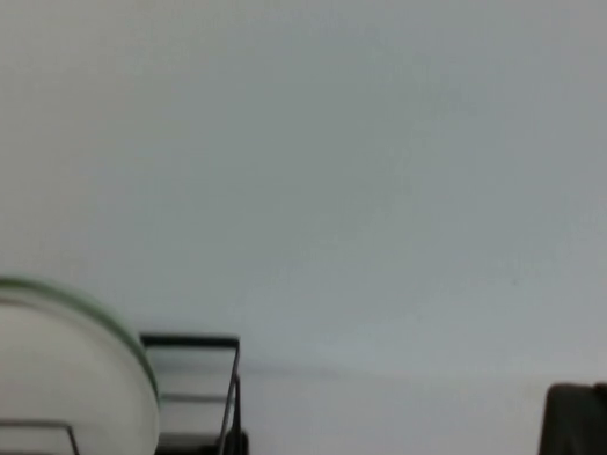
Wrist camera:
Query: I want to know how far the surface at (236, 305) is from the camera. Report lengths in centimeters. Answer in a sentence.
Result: Relative to the camera, the surface at (236, 305) sits at a depth of 62.1cm.
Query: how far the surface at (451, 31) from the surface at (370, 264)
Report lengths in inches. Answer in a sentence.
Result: The vector from the surface at (451, 31) to the surface at (370, 264) has a length of 7.9in.
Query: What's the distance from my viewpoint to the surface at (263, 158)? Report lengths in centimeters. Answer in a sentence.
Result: The camera sees the surface at (263, 158) at a depth of 56.0cm.
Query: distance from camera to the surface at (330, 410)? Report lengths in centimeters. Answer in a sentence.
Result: Seen from the camera, the surface at (330, 410) lies at a depth of 58.5cm.
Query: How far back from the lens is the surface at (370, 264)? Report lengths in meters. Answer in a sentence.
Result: The surface at (370, 264) has a depth from the camera of 0.597m.
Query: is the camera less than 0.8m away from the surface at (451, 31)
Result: Yes
